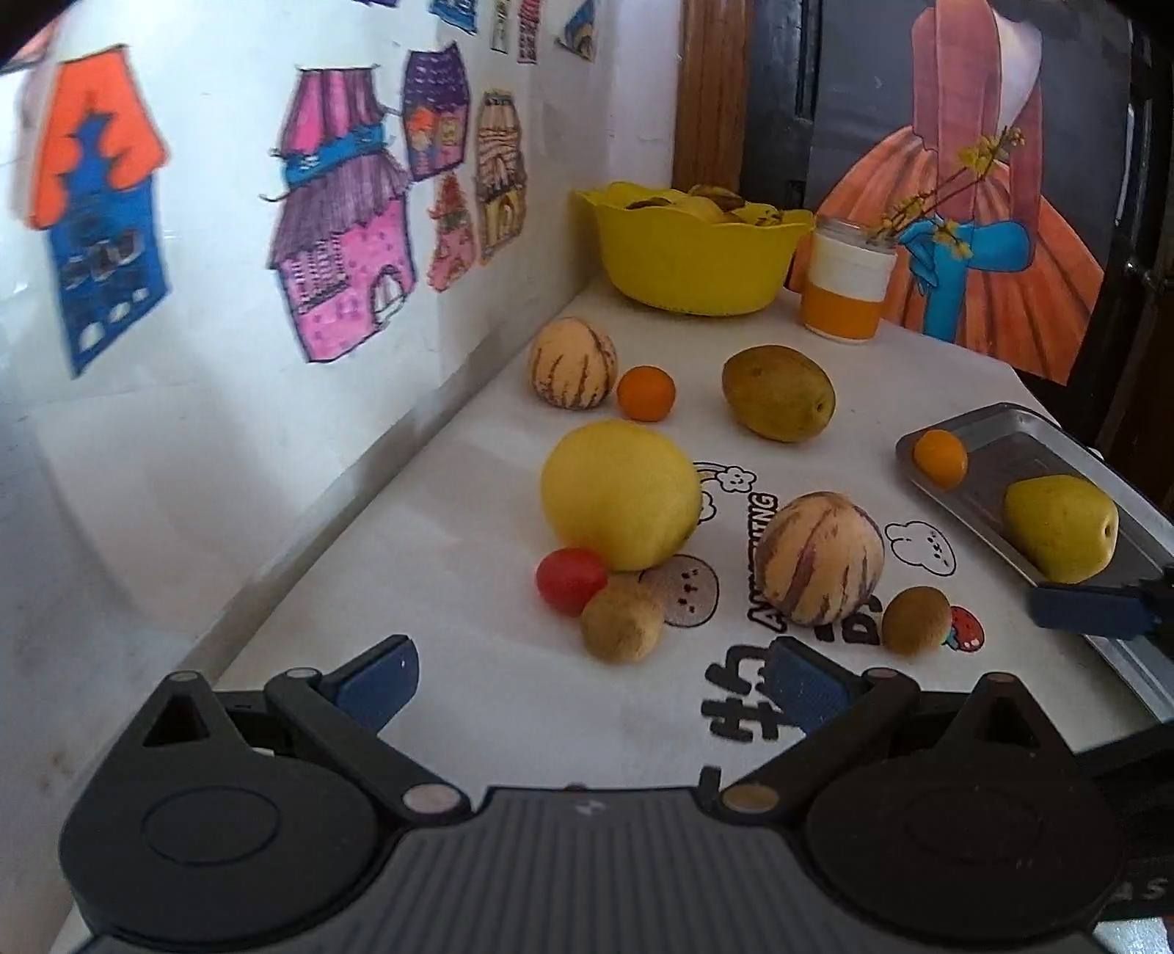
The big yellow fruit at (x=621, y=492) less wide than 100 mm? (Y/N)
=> Y.
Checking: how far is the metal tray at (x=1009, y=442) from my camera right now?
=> Its depth is about 313 mm.
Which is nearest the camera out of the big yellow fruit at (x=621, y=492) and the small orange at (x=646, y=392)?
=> The big yellow fruit is the nearer one.
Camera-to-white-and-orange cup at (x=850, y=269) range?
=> Somewhere near 399 mm.
